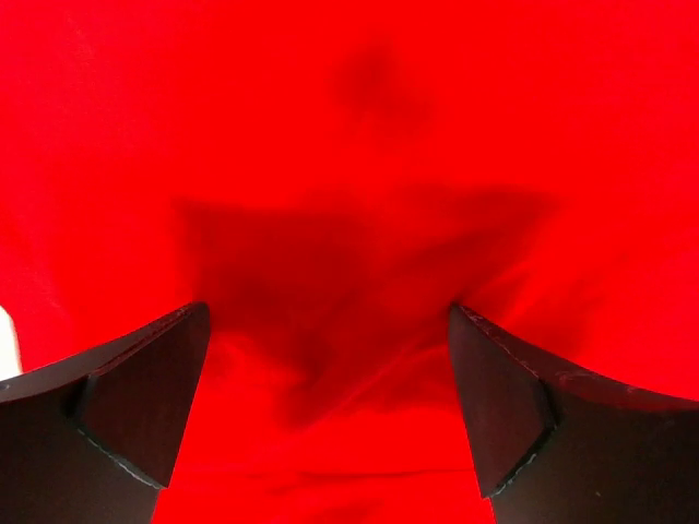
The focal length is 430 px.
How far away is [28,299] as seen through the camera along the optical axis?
0.532ft

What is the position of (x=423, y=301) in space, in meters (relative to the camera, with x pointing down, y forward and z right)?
(0.012, 0.149, 0.028)

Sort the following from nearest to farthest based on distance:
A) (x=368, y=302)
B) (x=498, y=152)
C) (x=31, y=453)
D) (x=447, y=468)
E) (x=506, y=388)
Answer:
(x=31, y=453)
(x=506, y=388)
(x=498, y=152)
(x=368, y=302)
(x=447, y=468)

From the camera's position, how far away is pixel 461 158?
0.124 m

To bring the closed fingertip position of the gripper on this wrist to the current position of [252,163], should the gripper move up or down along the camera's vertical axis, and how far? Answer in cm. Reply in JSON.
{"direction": "up", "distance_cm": 4.8}

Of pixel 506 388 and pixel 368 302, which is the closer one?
pixel 506 388

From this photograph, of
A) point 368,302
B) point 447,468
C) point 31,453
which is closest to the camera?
point 31,453

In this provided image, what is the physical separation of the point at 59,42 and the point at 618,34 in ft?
0.486

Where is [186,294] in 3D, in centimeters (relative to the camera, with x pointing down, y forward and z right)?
(1.0, 15.7, -5.7)

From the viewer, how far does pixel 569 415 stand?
0.069m

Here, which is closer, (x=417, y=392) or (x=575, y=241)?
(x=575, y=241)

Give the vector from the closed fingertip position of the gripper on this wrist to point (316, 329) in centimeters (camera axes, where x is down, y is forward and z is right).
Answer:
(0.6, 0.7, -0.4)

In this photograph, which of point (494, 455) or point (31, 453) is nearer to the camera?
point (31, 453)

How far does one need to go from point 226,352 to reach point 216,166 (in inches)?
2.81

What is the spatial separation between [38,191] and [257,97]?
0.082 m

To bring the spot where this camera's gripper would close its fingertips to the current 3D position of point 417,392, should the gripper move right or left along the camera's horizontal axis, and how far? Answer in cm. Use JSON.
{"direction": "right", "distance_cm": 3.5}

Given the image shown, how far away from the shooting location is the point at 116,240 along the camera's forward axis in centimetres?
14.8

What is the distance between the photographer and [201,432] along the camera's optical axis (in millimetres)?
178

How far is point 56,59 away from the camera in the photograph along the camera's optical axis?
0.397ft

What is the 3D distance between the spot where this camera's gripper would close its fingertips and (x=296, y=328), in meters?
0.015

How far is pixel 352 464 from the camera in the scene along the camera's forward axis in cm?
18.6

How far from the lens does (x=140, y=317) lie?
0.535 feet

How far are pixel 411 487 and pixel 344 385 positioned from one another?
72 mm

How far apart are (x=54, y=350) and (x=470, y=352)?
16.2 centimetres

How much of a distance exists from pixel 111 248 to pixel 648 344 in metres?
0.192

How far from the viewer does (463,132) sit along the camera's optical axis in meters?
0.121

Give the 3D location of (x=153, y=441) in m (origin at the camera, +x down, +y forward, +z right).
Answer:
(0.045, 0.109, -0.048)
